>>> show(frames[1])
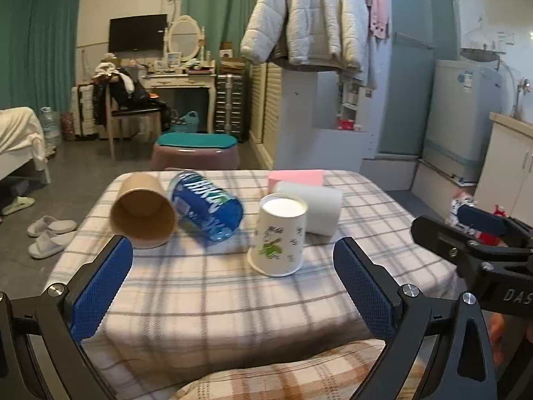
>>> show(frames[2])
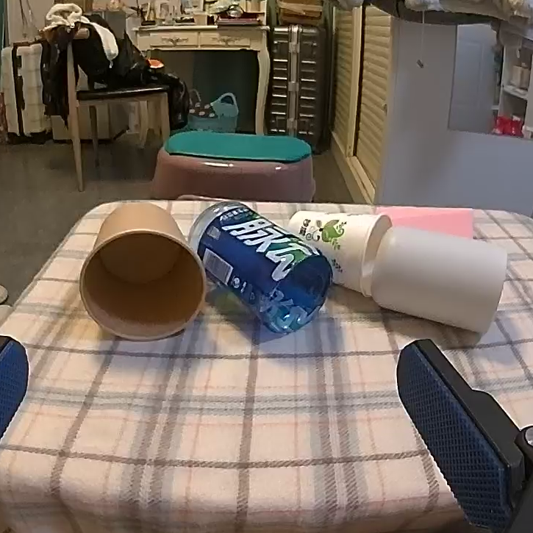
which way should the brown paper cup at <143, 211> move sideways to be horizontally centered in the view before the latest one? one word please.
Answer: Right.
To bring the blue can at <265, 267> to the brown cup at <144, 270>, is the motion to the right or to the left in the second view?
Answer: Left.
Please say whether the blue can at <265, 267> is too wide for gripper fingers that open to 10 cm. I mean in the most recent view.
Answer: No.
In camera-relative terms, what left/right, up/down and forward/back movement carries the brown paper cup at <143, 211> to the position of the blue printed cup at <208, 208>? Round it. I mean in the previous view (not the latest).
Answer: Right 11 cm, up 2 cm and back 6 cm.
